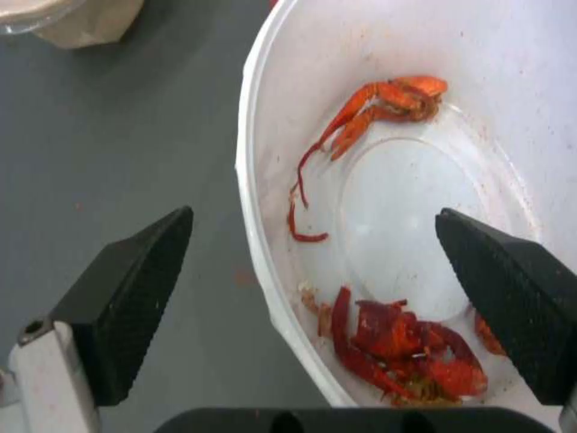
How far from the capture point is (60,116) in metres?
0.243

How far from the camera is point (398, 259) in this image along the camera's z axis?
0.682ft

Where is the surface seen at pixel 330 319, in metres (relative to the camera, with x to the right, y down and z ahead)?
(0.027, 0.051, 0.191)

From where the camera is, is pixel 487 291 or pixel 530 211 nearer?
pixel 487 291

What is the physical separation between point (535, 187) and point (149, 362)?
278mm

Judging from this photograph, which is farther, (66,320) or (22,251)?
(22,251)

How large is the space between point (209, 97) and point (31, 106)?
0.149m

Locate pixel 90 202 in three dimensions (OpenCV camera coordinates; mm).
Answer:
(-149, -7, 219)

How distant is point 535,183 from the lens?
8.12 inches

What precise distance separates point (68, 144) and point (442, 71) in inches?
11.81

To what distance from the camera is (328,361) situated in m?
0.182

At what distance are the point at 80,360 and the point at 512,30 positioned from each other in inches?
10.43

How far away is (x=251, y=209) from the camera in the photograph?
0.389 feet

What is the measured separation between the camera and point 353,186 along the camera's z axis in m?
0.223

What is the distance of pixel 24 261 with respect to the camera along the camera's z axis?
0.204 meters

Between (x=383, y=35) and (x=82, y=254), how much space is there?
0.245m

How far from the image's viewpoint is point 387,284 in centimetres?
20.2

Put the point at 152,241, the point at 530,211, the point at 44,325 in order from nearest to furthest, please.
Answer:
the point at 44,325 < the point at 152,241 < the point at 530,211

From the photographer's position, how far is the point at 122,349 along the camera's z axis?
0.247 ft

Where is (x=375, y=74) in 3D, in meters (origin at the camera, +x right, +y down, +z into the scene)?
(0.068, -0.082, 0.229)

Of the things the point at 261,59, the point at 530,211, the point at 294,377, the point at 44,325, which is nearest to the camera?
the point at 44,325

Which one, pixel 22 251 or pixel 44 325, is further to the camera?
pixel 22 251

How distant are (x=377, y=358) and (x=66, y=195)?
9.39 inches
